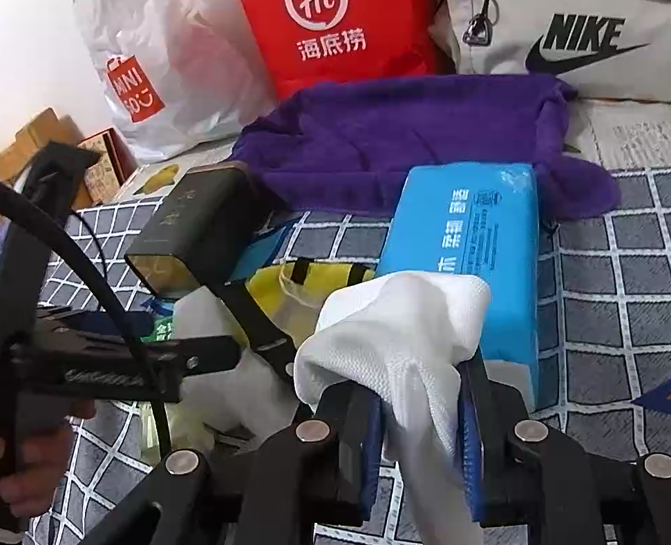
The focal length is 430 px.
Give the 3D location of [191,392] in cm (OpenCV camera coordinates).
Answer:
(-8.5, 6.9, 23.1)

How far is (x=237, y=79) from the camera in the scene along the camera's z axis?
55.0 centimetres

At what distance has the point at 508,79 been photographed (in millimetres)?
403

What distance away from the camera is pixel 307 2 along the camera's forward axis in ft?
1.46

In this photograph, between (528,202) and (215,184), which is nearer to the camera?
(528,202)

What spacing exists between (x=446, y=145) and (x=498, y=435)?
36.3 centimetres

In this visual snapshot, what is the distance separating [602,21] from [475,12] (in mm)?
145

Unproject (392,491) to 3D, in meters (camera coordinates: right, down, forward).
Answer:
(0.025, 0.115, 0.201)

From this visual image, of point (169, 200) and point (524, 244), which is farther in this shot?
point (169, 200)

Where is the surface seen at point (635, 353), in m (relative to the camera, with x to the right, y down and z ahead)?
(0.166, 0.050, 0.195)

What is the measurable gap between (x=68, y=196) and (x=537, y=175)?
0.945 ft

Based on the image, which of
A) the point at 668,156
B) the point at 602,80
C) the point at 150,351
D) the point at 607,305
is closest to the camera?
the point at 150,351

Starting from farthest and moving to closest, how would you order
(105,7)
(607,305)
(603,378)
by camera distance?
(105,7), (607,305), (603,378)

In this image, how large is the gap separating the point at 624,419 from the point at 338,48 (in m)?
0.49

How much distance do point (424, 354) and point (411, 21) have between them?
1.484 ft

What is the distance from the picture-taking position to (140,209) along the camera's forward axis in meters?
0.49

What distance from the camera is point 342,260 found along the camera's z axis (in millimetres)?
335

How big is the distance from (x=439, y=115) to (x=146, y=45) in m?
0.39

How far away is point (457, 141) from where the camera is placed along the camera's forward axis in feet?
1.29

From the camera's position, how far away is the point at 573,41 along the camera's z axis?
0.35m

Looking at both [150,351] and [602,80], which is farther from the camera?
[602,80]

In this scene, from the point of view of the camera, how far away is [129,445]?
0.904ft

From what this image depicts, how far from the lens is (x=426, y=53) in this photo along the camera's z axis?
458mm
